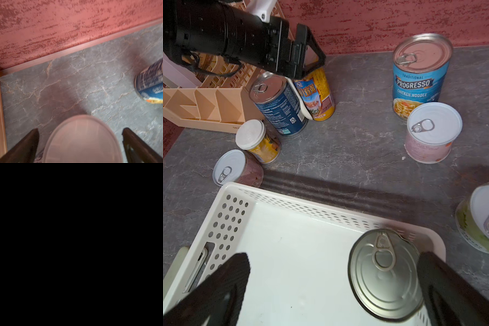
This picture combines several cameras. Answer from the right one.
Report the distance the slim yellow can seen at (317,95) lies ahead of the fingertips along the gripper's heading.
[A] 12.9 inches [B] 27.1 inches
A
sideways and vertical correction to aim the gripper at the slim yellow can seen at (317,95)?
[A] right: 1.1 inches; up: 1.2 inches [B] left: 1.1 inches; down: 1.2 inches [C] right: 1.1 inches; down: 1.2 inches [D] left: 1.1 inches; up: 1.2 inches
D
